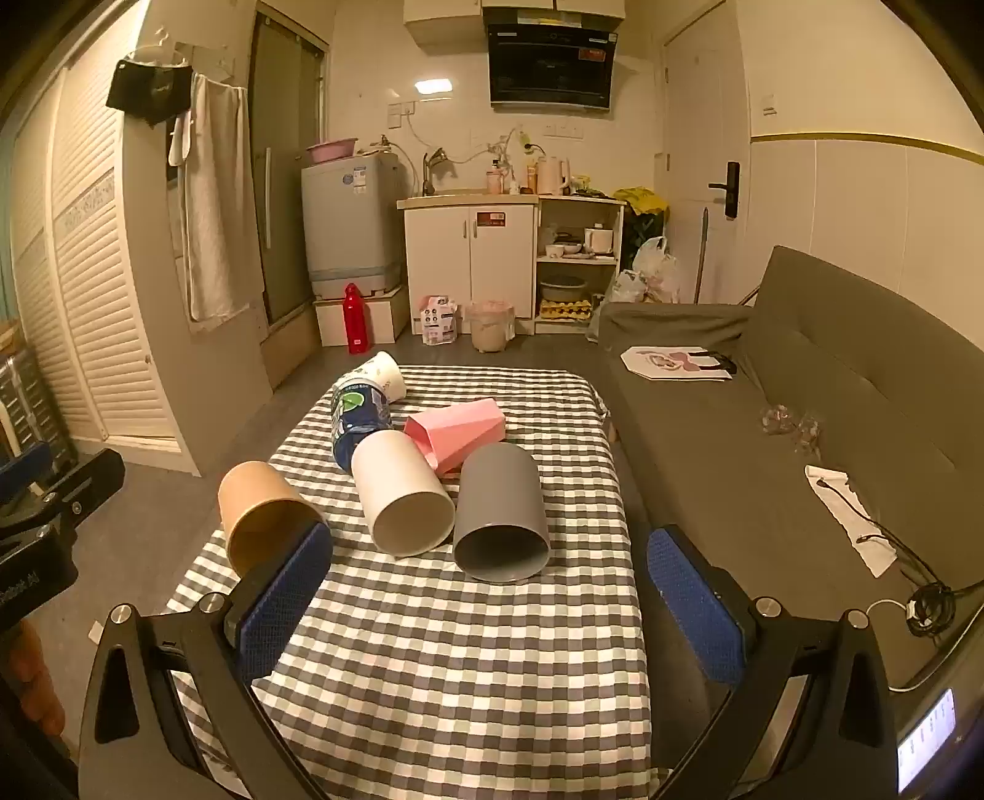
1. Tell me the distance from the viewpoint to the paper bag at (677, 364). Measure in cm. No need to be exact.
106cm
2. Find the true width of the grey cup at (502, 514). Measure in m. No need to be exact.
0.06m
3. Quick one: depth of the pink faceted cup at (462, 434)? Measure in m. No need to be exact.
0.37m
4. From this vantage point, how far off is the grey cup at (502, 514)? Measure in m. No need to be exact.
0.25m
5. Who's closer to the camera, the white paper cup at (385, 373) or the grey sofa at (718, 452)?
The white paper cup
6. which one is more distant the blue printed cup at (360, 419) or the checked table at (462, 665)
The blue printed cup
